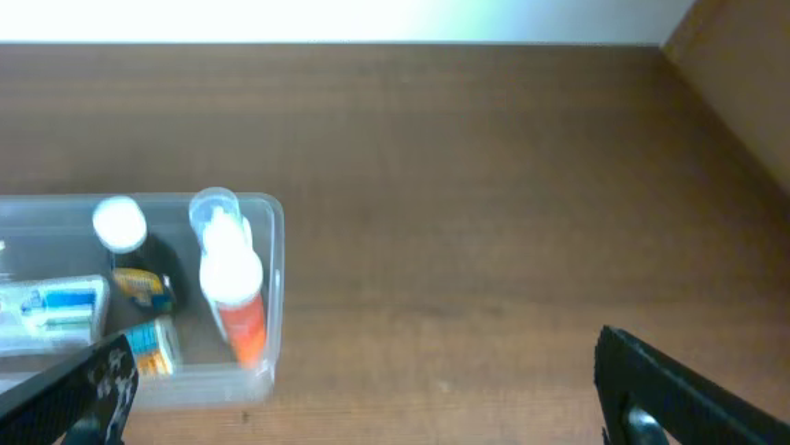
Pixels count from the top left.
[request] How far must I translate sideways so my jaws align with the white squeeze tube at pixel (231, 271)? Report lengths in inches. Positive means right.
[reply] -2.6
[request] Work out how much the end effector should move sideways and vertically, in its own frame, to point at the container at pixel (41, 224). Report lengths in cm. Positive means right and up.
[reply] (-23.0, -8.5)
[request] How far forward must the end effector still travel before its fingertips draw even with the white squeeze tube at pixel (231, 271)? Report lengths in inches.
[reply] 5.4
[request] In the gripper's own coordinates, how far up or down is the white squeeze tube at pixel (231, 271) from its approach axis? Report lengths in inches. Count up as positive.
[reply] -2.8
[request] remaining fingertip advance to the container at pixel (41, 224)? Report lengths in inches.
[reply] 8.6
